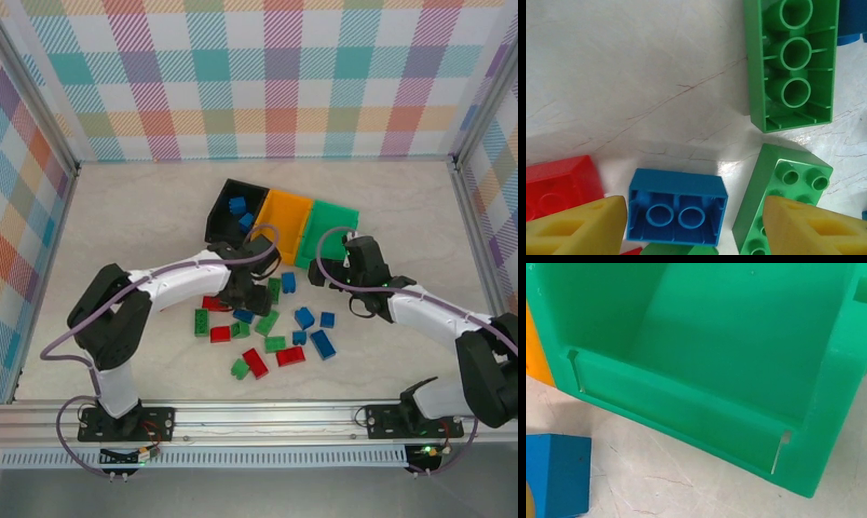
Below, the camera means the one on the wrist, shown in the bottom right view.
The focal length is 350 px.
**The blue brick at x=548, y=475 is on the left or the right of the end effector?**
left

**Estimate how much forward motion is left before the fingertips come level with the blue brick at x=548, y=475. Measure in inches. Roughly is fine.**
approx. 2 in

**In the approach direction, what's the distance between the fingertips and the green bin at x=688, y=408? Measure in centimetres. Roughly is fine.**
approx. 4 cm

